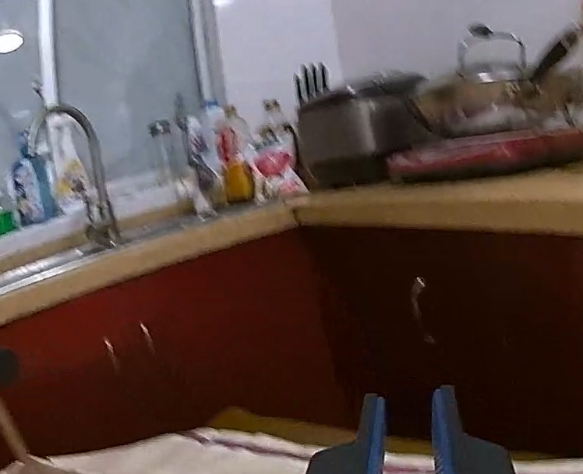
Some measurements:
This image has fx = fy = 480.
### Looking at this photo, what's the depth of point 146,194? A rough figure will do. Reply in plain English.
The camera is 136 cm from point 146,194.

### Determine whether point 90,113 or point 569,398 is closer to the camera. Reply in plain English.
point 569,398

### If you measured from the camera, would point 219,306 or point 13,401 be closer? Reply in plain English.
I'd say point 13,401.

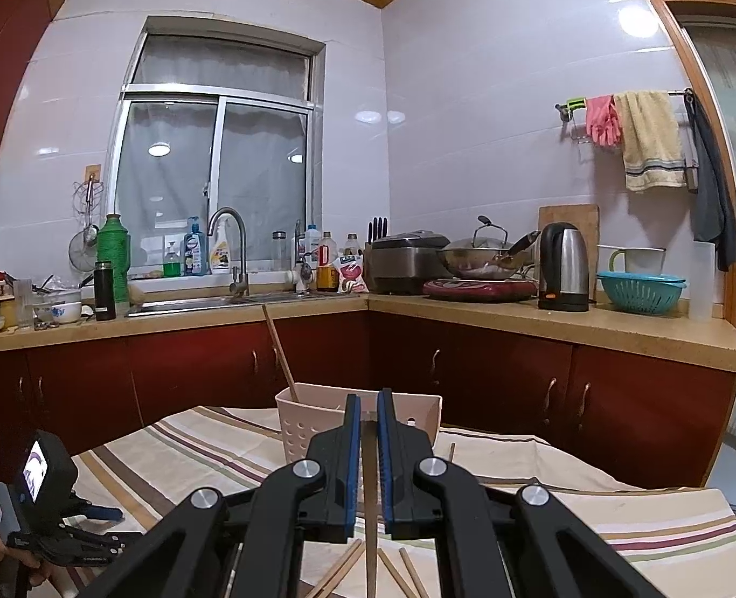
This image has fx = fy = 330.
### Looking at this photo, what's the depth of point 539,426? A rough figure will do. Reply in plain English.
The camera is 62 cm from point 539,426.

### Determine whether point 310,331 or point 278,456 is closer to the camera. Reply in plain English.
point 278,456

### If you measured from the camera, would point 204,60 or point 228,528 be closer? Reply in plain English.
I'd say point 228,528.

